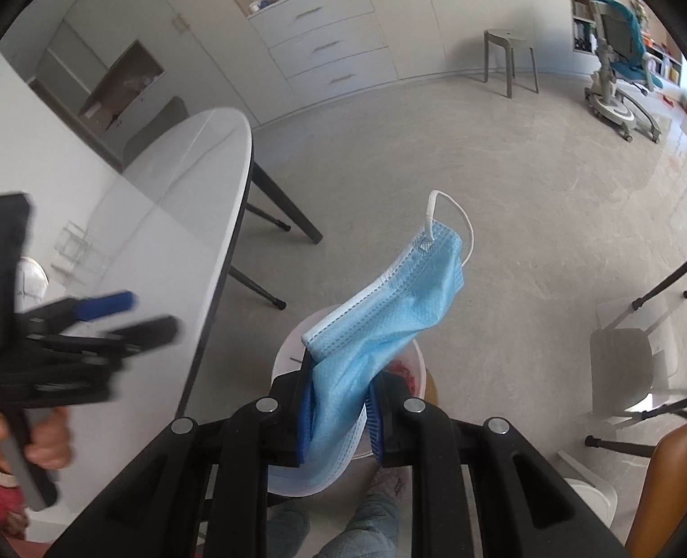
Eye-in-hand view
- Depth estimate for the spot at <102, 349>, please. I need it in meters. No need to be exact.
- I'd estimate 0.10 m.
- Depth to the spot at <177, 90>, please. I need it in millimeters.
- About 1589 mm.
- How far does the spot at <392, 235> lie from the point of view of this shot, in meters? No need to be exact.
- The depth is 1.13 m.
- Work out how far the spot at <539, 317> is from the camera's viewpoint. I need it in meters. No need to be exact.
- The spot at <539, 317> sits about 0.78 m away.
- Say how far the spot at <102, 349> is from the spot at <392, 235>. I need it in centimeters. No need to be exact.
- It comes to 111 cm.
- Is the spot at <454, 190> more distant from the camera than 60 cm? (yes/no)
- yes
